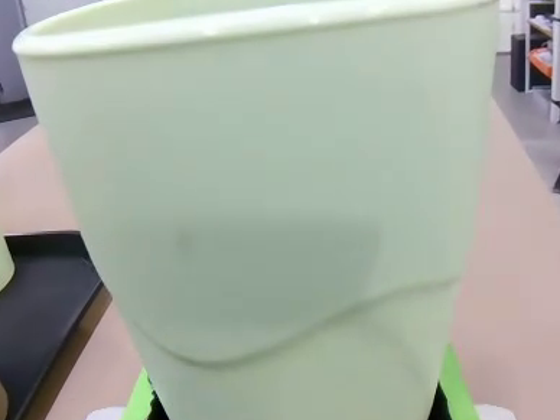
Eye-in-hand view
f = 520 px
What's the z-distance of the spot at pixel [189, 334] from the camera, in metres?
0.077 metres
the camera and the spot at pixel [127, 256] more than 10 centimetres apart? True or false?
false
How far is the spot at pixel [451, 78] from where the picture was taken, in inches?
2.4 inches
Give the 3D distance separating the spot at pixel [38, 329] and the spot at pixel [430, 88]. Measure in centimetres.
29.4 centimetres
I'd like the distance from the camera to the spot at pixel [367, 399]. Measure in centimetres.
8.7 centimetres
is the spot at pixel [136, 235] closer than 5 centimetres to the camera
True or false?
false
